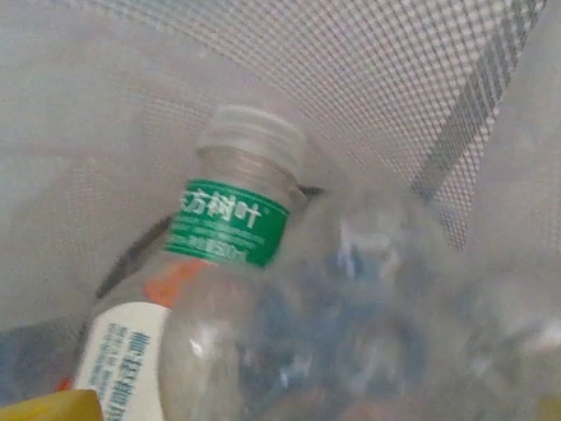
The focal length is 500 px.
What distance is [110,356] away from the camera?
153 millimetres

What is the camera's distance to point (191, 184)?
184 millimetres

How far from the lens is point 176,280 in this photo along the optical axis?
0.164 m

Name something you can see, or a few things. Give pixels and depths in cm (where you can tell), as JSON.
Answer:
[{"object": "green-label bottle", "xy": [230, 217], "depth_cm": 17.7}, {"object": "clear bottle", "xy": [390, 403]}]

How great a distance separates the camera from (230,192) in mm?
179

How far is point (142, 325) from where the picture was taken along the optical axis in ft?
0.506

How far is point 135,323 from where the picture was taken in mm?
155
